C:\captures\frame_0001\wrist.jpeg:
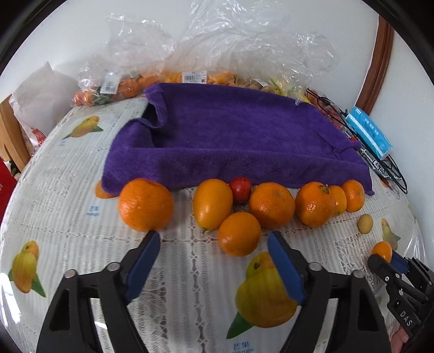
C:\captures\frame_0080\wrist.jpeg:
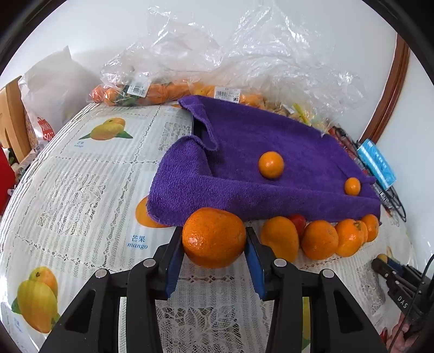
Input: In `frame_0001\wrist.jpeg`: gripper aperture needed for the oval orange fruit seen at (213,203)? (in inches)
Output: 1.2
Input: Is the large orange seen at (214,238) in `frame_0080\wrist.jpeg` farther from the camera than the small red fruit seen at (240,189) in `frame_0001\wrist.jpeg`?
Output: No.
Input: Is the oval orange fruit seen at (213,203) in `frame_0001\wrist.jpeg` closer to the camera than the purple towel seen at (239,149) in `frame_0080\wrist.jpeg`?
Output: Yes.
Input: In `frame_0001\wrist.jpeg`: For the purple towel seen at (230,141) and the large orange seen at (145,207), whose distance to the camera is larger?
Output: purple towel
